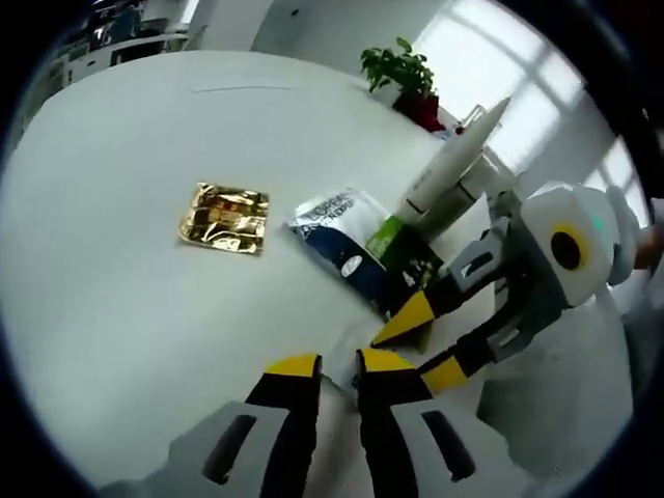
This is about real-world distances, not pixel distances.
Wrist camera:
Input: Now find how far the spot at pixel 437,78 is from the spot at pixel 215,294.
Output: Between the spot at pixel 215,294 and the spot at pixel 437,78, the distance is 264.4 cm.
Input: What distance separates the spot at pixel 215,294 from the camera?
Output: Along the camera's viewing axis, the spot at pixel 215,294 is 11.7 cm out.
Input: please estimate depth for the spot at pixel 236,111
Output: In this image, the depth of the spot at pixel 236,111 is roughly 24.8 cm.
